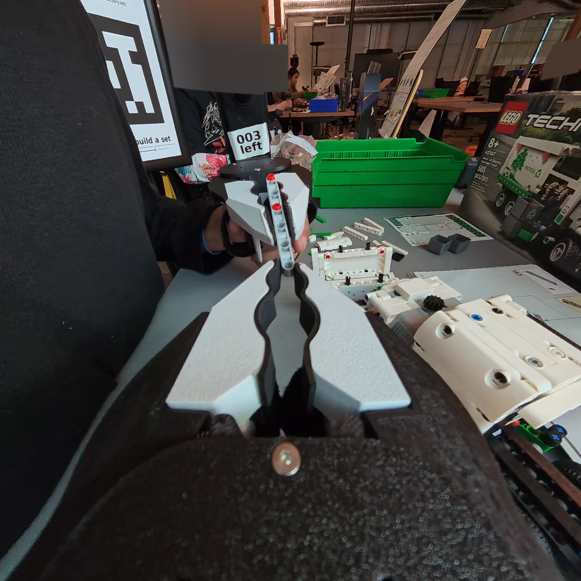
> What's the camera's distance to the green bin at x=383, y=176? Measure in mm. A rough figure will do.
~482 mm
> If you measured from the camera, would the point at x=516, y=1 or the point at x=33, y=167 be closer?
the point at x=33, y=167
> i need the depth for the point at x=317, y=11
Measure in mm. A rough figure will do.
~4990 mm
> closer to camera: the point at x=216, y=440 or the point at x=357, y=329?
the point at x=216, y=440
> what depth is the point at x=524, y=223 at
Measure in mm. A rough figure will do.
~363 mm
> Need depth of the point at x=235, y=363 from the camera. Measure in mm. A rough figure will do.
~75 mm
